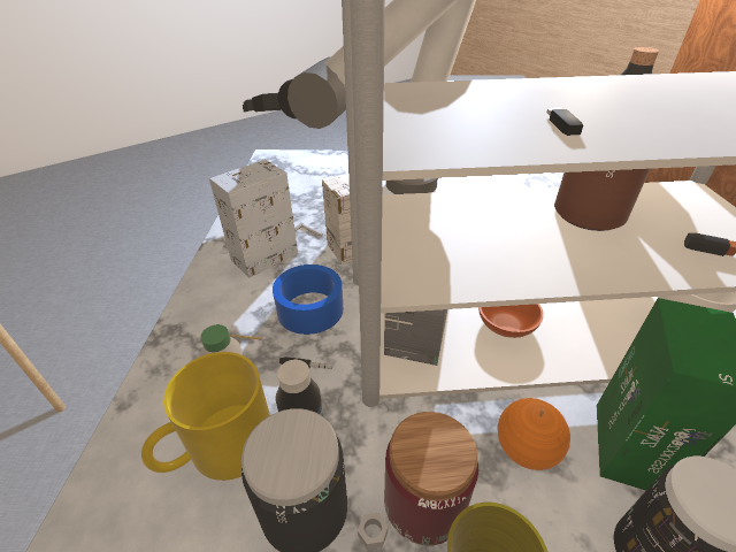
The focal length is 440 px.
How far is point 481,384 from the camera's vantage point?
542 mm

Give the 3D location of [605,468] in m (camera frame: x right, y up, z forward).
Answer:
(0.244, -0.198, 0.449)

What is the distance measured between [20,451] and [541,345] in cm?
157.9

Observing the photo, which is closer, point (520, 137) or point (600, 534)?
point (520, 137)

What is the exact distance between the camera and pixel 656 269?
0.478m

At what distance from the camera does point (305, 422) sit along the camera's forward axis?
0.380 metres

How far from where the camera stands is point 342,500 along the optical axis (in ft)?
1.286

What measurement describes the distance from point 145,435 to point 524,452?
16.42 inches

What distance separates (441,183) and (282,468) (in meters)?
0.735

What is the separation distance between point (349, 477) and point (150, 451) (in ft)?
0.649

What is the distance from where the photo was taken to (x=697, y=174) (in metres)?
0.620

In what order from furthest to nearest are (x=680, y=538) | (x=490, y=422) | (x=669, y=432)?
(x=490, y=422)
(x=669, y=432)
(x=680, y=538)

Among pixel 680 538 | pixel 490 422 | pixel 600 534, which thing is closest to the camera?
pixel 680 538

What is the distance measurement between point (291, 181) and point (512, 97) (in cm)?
59.3

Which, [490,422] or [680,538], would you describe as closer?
[680,538]

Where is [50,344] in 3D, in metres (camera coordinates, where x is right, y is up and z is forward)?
(-1.224, -0.263, 1.684)

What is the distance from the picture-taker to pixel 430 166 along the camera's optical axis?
34.7 centimetres

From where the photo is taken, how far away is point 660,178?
97.2cm

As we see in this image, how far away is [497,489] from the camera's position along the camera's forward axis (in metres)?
0.452

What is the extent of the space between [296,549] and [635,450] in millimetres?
329

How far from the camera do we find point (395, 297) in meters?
0.448

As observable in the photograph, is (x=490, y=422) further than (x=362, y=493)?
Yes

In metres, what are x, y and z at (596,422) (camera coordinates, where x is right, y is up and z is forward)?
(0.266, -0.171, 0.509)
